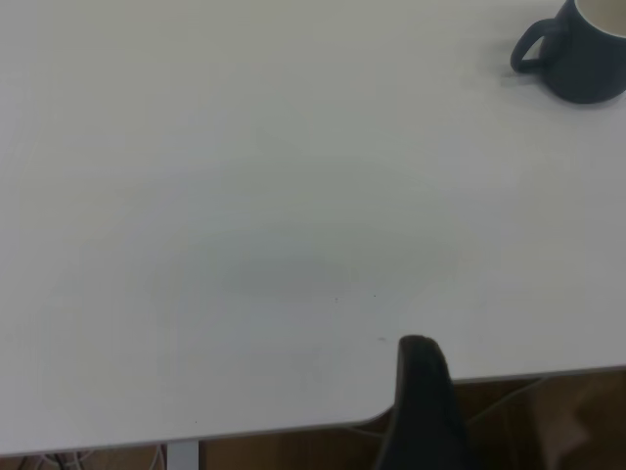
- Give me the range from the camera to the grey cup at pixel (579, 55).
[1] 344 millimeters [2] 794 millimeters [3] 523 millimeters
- 3
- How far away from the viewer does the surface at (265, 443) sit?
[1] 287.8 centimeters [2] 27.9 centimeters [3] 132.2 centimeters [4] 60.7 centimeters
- 3
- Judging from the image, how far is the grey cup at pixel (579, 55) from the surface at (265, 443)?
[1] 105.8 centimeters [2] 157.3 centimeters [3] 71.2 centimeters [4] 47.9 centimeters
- 1
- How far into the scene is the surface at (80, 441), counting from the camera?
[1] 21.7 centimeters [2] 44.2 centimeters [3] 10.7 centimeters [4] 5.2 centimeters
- 2
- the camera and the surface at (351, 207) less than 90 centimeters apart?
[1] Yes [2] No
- 1
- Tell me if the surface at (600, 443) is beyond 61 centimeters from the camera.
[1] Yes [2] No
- 1
